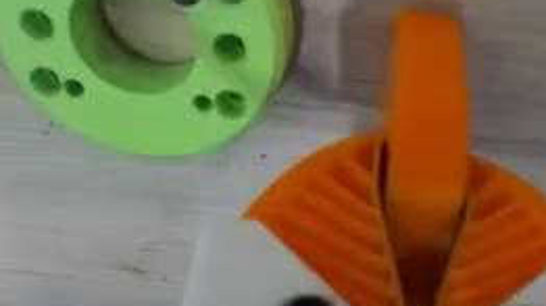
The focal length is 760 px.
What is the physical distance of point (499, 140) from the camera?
0.247m

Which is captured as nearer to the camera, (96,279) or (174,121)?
(174,121)

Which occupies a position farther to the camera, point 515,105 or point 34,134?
point 34,134

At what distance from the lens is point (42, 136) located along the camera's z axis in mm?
285

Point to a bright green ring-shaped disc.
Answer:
(142,9)

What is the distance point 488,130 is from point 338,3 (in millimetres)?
66

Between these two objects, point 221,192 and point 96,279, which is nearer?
point 221,192

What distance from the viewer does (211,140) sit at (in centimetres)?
24.5

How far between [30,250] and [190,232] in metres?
0.067

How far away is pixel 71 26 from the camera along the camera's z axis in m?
0.235

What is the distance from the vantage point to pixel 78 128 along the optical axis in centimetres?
25.4

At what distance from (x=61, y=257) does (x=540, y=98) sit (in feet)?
0.637

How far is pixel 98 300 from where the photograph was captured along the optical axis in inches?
12.88

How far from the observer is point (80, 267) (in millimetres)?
318

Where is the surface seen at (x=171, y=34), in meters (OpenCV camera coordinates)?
(-0.031, -0.038, 0.249)

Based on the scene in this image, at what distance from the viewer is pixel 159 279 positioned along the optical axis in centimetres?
31.4

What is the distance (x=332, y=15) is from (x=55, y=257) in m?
0.155

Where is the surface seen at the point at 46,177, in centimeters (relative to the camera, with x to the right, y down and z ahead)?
(-8.1, 0.9, 29.6)
